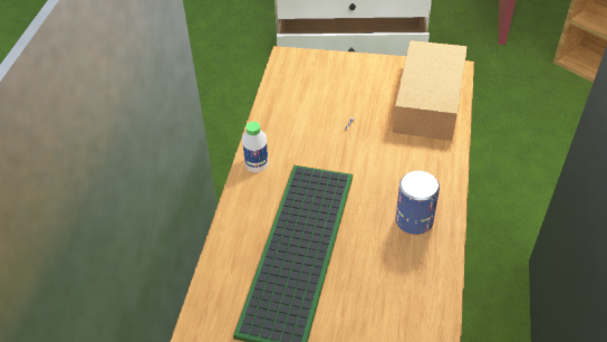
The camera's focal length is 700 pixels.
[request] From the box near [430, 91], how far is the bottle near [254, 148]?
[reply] 0.41m
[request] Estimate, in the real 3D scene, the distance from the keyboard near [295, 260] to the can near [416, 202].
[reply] 0.25m
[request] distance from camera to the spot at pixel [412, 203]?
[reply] 1.33m
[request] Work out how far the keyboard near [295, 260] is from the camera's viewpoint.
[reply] 1.34m
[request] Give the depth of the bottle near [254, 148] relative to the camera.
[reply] 1.47m
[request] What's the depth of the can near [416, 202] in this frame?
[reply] 1.33m
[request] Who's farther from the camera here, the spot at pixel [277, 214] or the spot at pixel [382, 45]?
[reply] the spot at pixel [382, 45]
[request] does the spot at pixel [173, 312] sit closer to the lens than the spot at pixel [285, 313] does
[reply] nope
